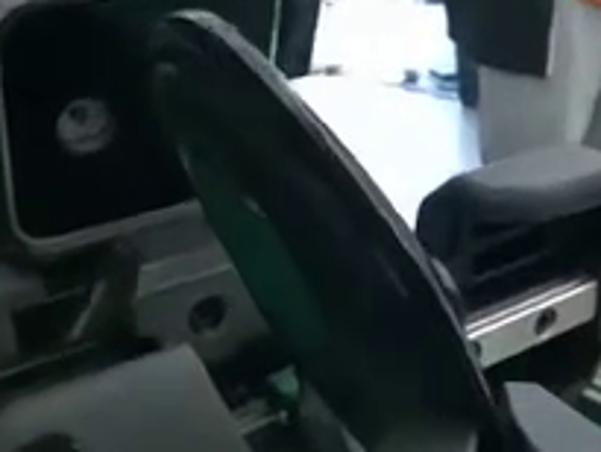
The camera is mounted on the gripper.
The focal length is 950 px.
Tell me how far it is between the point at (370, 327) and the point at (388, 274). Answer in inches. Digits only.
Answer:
0.3
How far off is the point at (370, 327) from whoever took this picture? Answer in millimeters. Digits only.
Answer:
109
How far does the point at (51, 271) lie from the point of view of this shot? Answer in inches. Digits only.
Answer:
6.2
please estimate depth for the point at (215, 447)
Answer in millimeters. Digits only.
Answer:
135
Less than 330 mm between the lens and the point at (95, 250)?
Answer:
yep
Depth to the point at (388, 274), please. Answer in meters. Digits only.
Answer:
0.104
